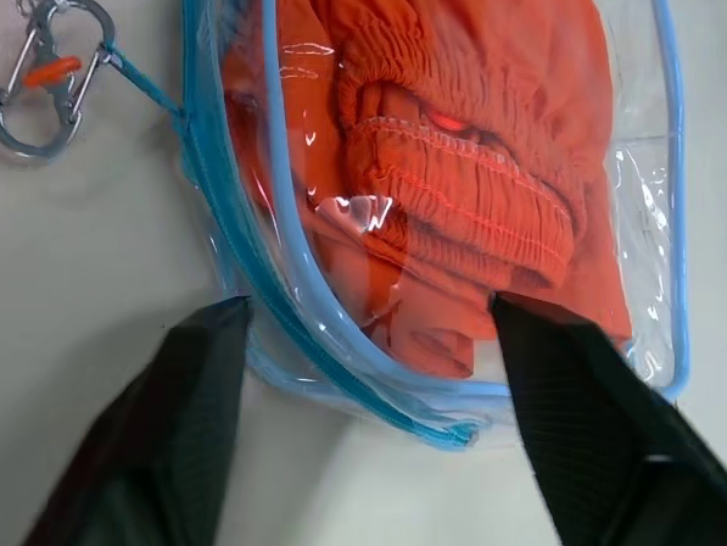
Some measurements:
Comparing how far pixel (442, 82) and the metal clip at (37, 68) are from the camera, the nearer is the metal clip at (37, 68).
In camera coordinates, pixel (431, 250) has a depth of one hundred twenty-two millimetres.
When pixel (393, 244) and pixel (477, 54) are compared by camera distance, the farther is pixel (477, 54).
